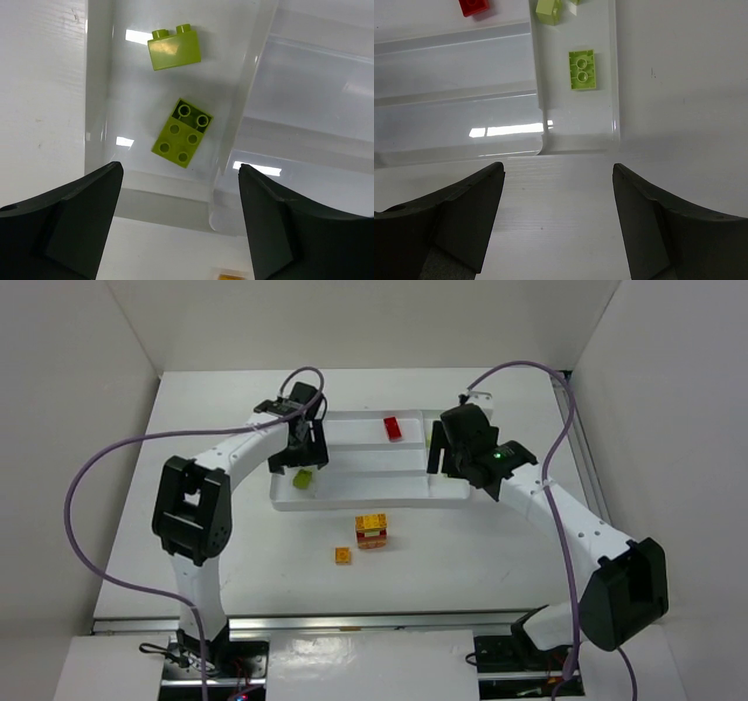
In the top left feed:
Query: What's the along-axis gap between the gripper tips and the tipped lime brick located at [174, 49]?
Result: ~5.5 centimeters
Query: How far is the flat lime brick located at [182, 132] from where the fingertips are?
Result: ~4.0 centimeters
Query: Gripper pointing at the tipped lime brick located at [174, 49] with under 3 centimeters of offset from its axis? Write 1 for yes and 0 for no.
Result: 0
